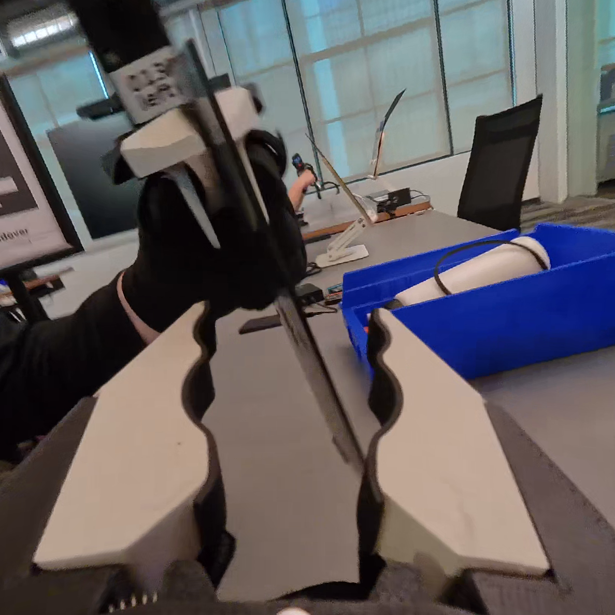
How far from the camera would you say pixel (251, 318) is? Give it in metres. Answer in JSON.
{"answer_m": 0.940}
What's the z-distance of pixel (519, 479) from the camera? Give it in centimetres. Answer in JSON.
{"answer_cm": 7.3}
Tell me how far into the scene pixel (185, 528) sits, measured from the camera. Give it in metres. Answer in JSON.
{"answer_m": 0.063}
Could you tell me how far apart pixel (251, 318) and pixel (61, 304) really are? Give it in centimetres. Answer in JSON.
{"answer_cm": 471.4}
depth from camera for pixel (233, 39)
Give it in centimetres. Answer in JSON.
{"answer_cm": 484.6}
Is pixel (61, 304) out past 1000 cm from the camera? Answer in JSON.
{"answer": false}
